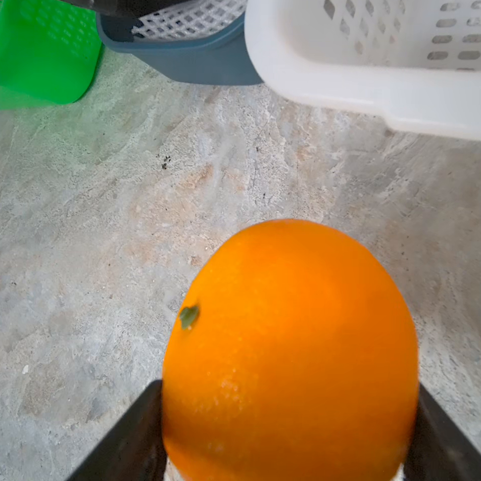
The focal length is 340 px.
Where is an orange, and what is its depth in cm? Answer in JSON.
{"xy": [291, 366], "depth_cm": 7.2}
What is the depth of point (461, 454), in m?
0.067
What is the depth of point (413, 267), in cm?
18.3
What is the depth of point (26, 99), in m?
0.354
